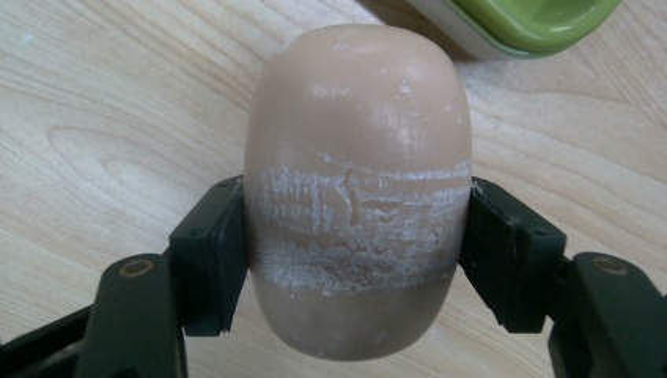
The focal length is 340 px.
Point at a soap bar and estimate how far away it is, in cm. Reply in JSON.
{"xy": [357, 163], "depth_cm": 7.2}
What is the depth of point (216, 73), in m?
0.126
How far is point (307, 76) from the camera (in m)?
0.072
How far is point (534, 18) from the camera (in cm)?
9.4
